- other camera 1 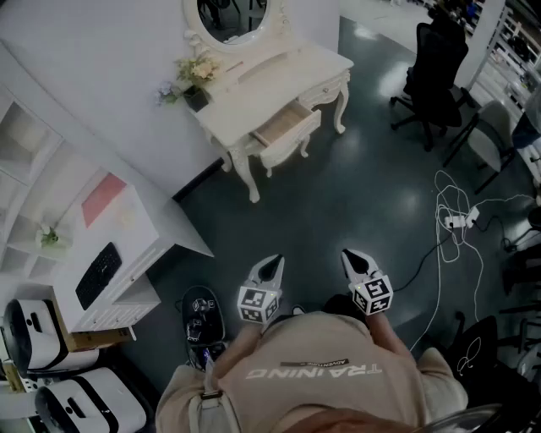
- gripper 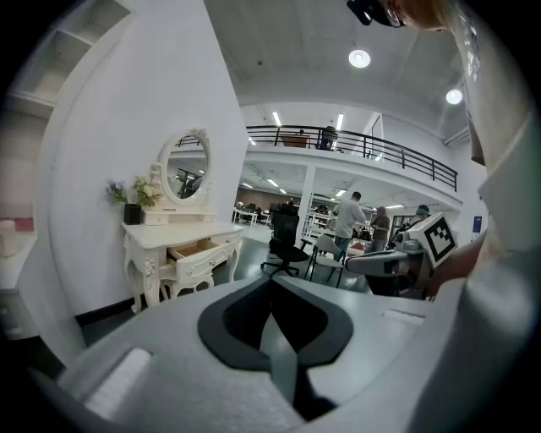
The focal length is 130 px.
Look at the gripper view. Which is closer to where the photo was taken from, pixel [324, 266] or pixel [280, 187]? pixel [324, 266]
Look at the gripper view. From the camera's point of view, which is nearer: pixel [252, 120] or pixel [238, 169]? pixel [238, 169]
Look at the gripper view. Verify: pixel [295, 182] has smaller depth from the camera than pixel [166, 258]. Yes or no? no
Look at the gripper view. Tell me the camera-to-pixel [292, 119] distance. 4.73 meters
